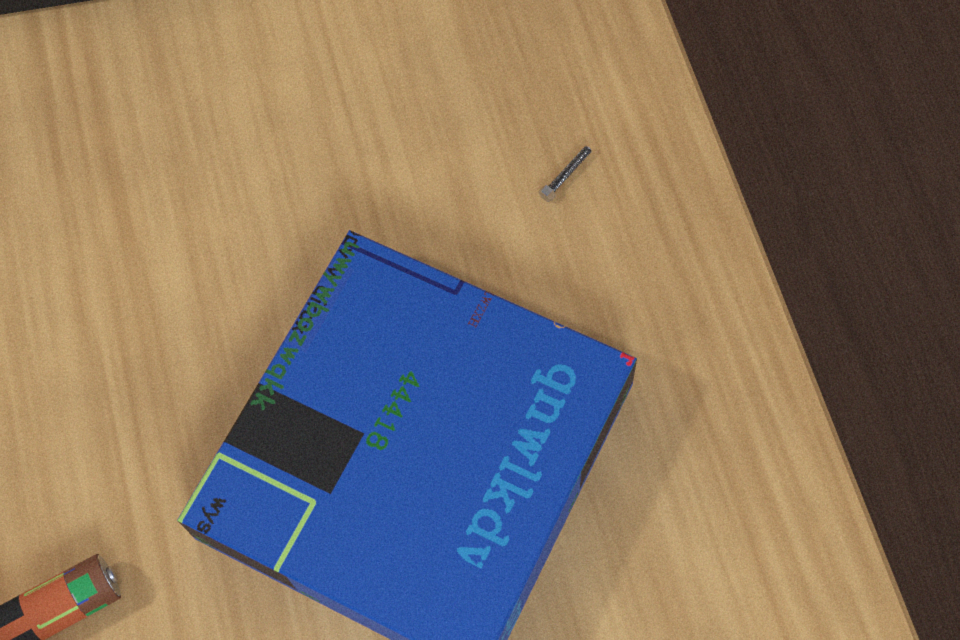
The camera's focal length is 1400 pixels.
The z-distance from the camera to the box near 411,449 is 38.6 centimeters.
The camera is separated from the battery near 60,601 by 38.4 centimeters.
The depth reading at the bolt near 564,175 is 43.9 centimeters.
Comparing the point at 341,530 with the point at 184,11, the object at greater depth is the point at 184,11.
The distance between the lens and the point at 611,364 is 39.3 centimeters.
